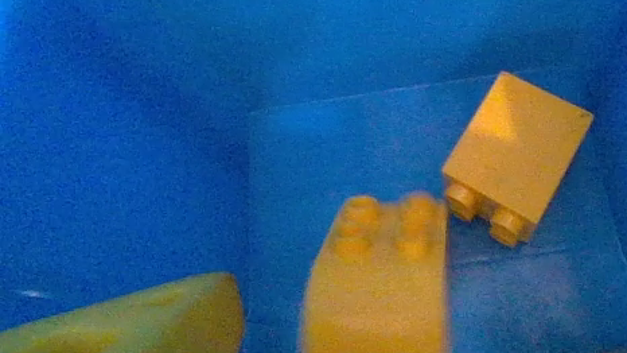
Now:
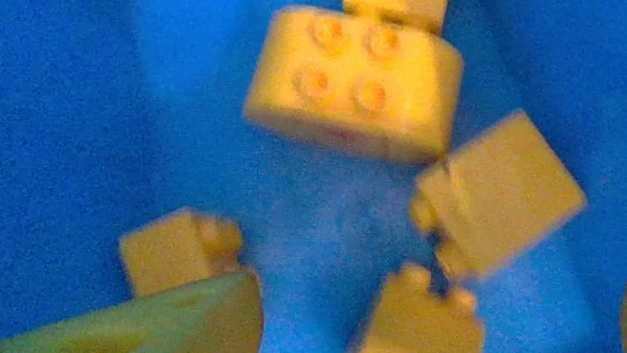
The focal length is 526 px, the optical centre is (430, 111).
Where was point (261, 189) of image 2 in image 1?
hidden
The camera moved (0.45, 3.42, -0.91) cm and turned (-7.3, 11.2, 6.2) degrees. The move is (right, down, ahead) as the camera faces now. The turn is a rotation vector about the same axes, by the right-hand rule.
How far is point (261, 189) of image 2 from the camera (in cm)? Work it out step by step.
Same point in image 1: hidden, so can't triangulate
Depth by eye ≈ 17.3 cm
